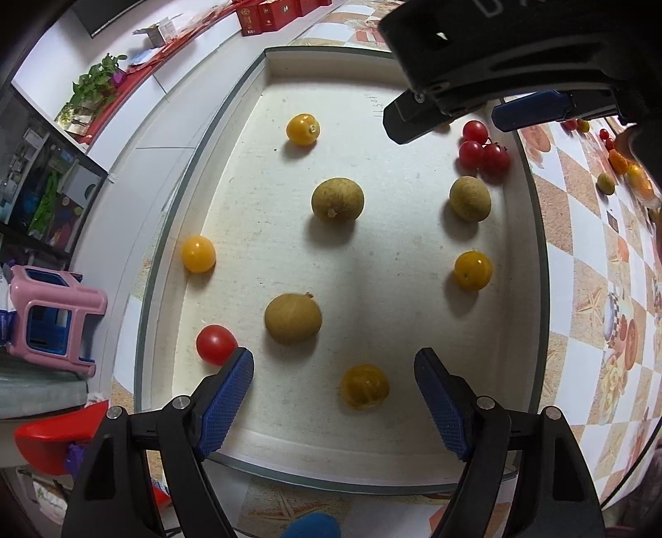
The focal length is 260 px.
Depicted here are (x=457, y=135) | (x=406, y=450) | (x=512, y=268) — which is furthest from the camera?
(x=457, y=135)

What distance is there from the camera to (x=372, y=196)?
147mm

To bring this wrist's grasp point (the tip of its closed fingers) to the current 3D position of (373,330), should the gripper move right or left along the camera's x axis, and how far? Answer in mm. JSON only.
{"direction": "right", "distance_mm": 21}

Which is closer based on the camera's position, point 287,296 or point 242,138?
point 287,296

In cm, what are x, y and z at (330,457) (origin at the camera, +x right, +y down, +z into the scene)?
(-0.2, 9.4, 11.5)

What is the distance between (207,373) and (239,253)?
0.07 metres

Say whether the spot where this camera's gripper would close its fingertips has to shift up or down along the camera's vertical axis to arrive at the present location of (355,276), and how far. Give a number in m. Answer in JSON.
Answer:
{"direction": "up", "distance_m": 0.038}

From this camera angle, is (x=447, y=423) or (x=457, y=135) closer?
(x=447, y=423)

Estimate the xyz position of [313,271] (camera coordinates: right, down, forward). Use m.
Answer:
(-0.011, -0.006, 0.139)

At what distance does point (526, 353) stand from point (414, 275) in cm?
8.2

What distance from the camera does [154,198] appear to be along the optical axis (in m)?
0.83

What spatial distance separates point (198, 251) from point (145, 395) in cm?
8.7

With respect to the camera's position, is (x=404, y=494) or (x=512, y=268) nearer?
(x=404, y=494)

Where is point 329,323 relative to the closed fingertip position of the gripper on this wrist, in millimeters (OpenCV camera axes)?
(-2, -14, 2)

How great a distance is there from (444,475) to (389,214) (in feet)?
0.49

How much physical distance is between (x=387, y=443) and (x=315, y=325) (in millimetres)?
79

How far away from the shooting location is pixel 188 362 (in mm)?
131

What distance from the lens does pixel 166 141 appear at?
0.90m

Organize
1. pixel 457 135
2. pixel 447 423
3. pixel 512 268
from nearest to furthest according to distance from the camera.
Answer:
pixel 447 423 → pixel 512 268 → pixel 457 135

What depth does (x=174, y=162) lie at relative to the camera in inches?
34.09

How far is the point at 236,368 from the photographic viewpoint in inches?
3.71

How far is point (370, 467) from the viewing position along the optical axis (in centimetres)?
10.8

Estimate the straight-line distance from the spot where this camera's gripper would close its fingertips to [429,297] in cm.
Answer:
6.0

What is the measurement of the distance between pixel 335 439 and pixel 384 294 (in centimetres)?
8.5

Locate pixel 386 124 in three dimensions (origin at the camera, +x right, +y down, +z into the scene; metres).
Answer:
(0.023, -0.069, 0.094)

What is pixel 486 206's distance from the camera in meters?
0.12

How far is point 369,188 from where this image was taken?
14.8 centimetres
